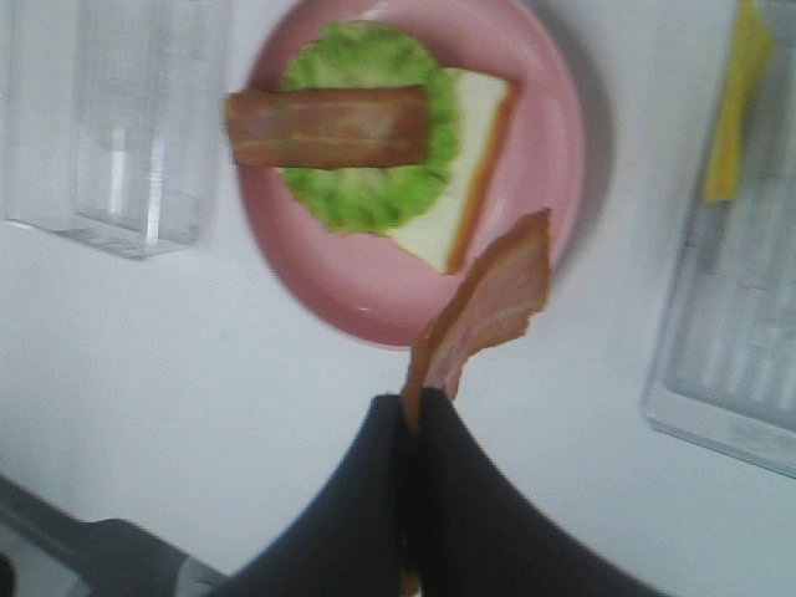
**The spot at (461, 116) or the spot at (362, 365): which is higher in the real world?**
The spot at (461, 116)

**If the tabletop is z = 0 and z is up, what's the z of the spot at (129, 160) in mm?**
0 millimeters

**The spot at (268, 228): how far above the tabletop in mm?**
26 millimeters

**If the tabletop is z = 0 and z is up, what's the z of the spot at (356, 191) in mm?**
29 millimeters

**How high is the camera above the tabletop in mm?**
341 millimeters

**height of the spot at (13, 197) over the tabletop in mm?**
26 millimeters

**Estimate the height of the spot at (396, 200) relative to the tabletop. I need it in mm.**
28 millimeters

